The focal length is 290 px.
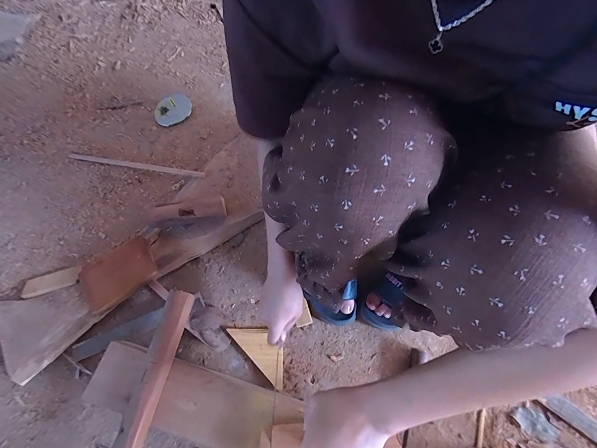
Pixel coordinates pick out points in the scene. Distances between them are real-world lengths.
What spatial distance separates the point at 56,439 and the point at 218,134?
0.746 m

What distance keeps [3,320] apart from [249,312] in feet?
1.617

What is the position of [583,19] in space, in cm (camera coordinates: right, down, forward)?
(15.4, -11.1, 15.5)

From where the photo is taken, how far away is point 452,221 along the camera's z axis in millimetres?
194

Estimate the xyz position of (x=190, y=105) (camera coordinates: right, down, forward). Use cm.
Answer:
(-32.0, -35.1, 84.9)

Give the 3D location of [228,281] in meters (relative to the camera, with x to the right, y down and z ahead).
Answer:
(-0.157, 0.129, 0.639)

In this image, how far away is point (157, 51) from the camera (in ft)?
3.165

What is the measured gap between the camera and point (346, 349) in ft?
1.908

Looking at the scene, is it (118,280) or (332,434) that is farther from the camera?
(118,280)

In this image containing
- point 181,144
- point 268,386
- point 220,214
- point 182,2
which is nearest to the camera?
point 268,386

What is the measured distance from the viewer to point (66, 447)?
52.8 cm

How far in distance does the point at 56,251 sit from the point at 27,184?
233mm

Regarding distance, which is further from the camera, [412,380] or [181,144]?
[181,144]

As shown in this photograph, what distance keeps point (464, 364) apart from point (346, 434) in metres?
0.135

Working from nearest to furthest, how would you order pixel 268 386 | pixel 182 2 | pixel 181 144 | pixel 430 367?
pixel 430 367 → pixel 268 386 → pixel 181 144 → pixel 182 2

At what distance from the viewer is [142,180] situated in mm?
742

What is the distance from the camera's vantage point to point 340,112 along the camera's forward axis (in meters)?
0.181

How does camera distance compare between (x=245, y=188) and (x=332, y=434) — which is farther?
(x=245, y=188)

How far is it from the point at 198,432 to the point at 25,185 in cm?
75.6

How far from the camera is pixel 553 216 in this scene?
6.54 inches

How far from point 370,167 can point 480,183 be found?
90mm

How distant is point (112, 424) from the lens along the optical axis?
21.32 inches

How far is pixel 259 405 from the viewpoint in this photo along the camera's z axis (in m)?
0.486
